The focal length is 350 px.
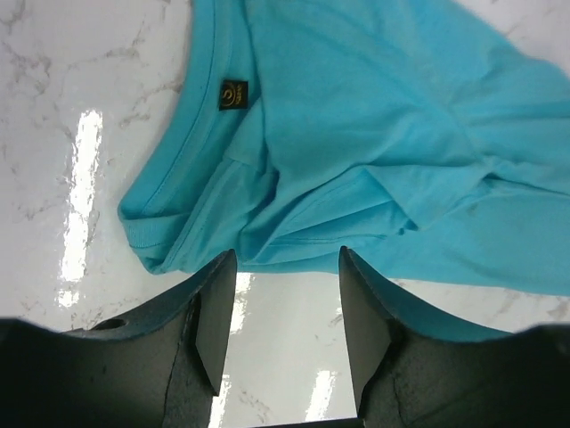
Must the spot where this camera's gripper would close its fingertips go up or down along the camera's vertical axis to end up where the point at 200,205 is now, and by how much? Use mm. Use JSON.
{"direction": "up", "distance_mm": 24}

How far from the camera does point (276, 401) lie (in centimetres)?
27.5

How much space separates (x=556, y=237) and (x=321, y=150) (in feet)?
0.938

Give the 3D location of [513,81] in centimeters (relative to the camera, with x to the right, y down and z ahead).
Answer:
(18.2, -10.9, 28.1)

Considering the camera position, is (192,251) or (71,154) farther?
(192,251)

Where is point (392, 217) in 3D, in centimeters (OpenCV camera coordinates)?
(7.3, 0.1, 24.9)

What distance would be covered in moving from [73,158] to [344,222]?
16.7cm

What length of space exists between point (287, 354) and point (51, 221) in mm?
182

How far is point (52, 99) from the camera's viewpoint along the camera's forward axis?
177mm

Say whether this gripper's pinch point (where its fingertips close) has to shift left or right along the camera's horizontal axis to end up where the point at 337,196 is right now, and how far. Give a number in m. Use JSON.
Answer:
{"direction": "right", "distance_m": 0.033}

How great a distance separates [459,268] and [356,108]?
0.570 feet

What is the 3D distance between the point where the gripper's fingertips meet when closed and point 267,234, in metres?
0.071

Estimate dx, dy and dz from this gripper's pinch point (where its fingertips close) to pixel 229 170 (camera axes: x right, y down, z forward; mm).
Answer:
(-34, -45, 55)

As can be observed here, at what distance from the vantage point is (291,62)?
0.698ft

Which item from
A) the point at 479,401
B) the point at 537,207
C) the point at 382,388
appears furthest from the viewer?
the point at 537,207

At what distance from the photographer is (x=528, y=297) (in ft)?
1.169

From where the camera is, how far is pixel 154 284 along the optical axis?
219mm

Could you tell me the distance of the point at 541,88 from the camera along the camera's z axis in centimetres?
29.3

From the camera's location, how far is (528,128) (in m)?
0.299

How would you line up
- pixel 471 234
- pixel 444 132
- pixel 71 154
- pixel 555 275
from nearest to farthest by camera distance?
pixel 71 154, pixel 444 132, pixel 471 234, pixel 555 275

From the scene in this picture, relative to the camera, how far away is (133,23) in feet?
0.596

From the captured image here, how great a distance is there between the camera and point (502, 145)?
0.956 ft

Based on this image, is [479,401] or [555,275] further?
[555,275]

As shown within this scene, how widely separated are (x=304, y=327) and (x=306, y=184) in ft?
0.385

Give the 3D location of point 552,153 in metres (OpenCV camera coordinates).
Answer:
(0.240, -0.056, 0.316)

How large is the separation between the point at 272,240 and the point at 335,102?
0.099 metres

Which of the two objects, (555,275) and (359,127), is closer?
(359,127)
